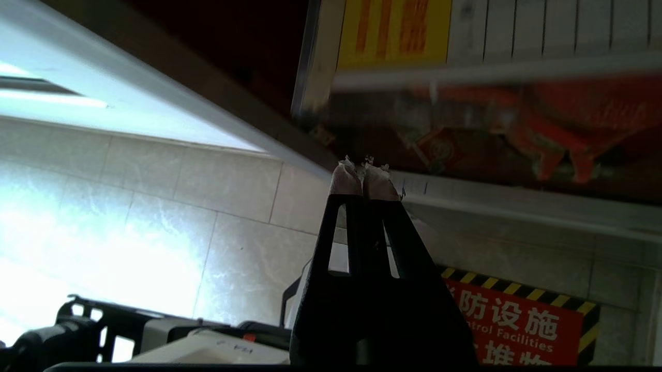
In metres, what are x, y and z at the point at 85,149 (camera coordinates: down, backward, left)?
(-0.235, -2.066, 1.545)

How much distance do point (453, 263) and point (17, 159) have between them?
2.90m

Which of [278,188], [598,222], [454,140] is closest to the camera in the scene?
[598,222]

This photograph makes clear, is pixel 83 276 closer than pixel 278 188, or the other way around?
pixel 278 188

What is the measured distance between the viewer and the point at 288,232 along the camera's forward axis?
1480 mm

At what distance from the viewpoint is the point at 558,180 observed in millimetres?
302

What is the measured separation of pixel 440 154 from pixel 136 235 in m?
1.91

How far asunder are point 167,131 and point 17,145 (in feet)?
5.59

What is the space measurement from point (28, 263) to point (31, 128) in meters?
0.92

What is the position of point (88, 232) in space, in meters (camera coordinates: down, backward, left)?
(0.269, -1.969, 1.450)

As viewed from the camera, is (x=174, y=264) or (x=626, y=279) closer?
(x=626, y=279)

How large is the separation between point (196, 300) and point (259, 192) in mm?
614

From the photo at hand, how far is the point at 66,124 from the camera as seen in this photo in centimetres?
214.9

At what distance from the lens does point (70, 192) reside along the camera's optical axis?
207.2cm

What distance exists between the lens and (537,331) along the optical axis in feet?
3.60

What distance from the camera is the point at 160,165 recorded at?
5.942ft

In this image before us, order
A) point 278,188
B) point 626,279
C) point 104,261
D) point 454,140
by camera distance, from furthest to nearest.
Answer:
point 104,261 → point 278,188 → point 626,279 → point 454,140

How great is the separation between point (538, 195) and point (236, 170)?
1.48 m

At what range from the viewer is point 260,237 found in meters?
1.53

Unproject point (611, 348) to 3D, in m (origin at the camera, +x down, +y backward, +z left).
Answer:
(0.495, -1.026, -0.851)

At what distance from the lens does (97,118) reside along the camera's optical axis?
1561 mm

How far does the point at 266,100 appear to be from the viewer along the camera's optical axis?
214 millimetres

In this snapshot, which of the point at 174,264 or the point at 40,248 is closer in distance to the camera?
the point at 174,264
